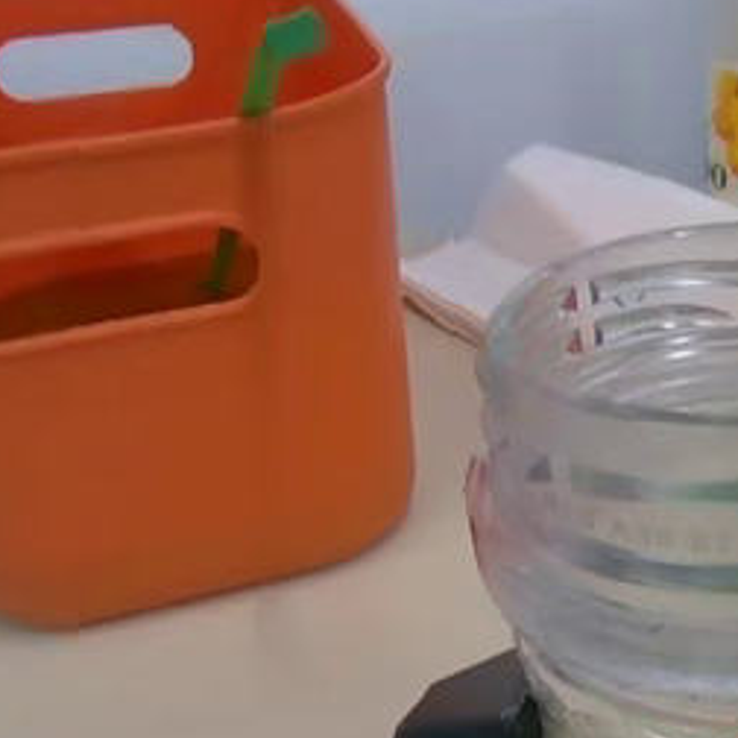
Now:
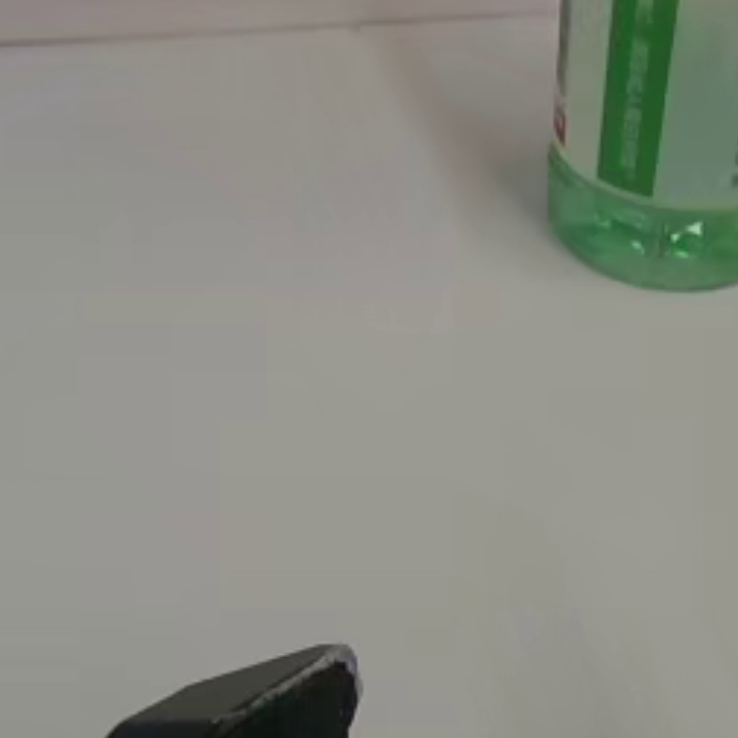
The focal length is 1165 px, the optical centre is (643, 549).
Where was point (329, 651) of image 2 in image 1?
out of view
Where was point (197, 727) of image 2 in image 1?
on the gripper
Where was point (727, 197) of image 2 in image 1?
out of view
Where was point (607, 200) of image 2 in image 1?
out of view
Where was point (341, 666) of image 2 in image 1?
on the gripper
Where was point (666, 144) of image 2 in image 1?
out of view
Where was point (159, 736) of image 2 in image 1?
on the gripper
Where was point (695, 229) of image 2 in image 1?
out of view
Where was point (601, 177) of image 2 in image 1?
out of view
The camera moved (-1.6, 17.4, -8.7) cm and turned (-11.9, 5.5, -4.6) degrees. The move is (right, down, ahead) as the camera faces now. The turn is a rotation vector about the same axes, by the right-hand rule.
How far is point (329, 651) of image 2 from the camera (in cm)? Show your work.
In image 1: out of view, so can't triangulate
Estimated depth ≈ 9.8 cm
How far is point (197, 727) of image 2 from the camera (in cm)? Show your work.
In image 1: it moves with the camera, so can't triangulate
Estimated depth ≈ 7.5 cm
